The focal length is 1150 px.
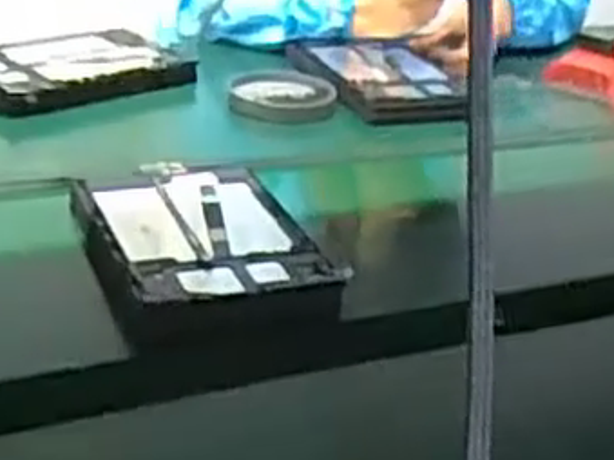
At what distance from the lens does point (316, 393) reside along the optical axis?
72.6cm

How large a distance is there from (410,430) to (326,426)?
0.05 m

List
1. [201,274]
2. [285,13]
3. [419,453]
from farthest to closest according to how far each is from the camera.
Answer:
[285,13] → [201,274] → [419,453]

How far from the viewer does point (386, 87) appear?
4.038 feet

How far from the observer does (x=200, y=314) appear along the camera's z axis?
2.742 ft

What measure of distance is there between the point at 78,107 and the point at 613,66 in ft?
2.02

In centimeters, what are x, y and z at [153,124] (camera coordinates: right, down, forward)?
(-16.2, -11.2, 122.9)

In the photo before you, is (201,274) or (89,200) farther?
(89,200)

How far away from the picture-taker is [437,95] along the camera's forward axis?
4.034ft

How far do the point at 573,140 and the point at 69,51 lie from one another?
58.5cm

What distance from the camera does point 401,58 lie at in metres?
1.33

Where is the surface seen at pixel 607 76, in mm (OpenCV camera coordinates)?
(353, -179, 1336)

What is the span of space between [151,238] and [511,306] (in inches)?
10.93

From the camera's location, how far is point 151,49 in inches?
50.50

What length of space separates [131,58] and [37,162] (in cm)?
17.2

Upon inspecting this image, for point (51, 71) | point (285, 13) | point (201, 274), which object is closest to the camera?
point (201, 274)

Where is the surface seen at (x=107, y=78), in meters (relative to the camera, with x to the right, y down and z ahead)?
(-0.207, -0.158, 1.210)

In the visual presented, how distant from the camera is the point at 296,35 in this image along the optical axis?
4.464 feet

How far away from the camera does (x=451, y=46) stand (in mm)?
1338

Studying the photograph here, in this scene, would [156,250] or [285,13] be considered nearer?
[156,250]

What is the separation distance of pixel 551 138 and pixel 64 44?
0.57 m

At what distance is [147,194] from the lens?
95.5 cm
